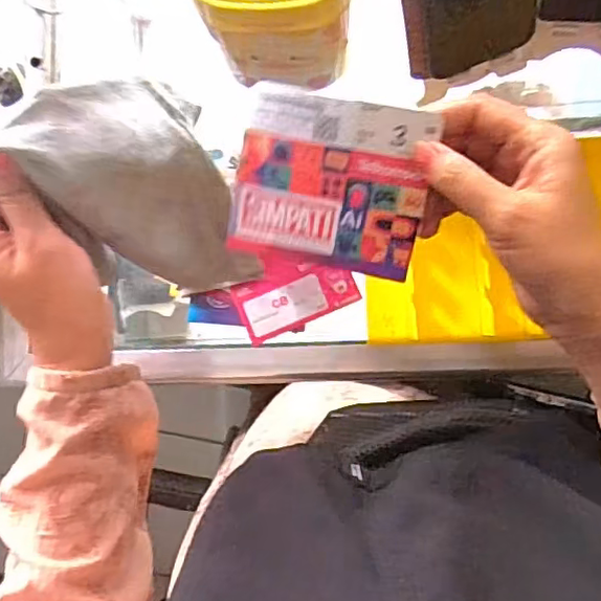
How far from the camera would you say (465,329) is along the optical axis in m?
0.437

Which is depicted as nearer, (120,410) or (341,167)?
(341,167)

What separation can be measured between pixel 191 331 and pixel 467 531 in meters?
0.610

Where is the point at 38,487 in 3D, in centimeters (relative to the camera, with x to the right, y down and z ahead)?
(-14.2, 10.1, 33.9)

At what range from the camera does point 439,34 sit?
0.413 metres

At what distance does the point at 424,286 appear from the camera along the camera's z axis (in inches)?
17.58

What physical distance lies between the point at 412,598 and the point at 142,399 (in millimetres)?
212

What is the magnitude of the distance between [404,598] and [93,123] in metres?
0.289

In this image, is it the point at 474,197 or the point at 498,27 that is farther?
the point at 498,27

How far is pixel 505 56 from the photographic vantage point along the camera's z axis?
0.440 meters

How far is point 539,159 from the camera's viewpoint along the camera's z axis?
29.4 cm

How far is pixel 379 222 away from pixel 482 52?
18.2 cm

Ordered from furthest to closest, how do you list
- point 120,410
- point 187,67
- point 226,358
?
point 187,67 → point 226,358 → point 120,410

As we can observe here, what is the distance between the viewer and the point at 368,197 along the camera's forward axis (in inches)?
12.89

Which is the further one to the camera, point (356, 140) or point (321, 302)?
point (321, 302)

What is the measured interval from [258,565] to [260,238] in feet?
0.540

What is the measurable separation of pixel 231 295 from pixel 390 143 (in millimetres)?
199

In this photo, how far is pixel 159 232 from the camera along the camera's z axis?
15.85 inches

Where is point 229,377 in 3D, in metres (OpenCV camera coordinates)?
(-0.066, 0.072, 0.587)

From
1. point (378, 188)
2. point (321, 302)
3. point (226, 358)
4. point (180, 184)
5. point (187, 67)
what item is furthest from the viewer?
point (187, 67)

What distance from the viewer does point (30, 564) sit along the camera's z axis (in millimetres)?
334

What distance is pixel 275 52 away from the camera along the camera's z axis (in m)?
0.424

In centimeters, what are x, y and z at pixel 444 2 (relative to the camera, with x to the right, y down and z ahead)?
(9.2, -19.0, 40.0)
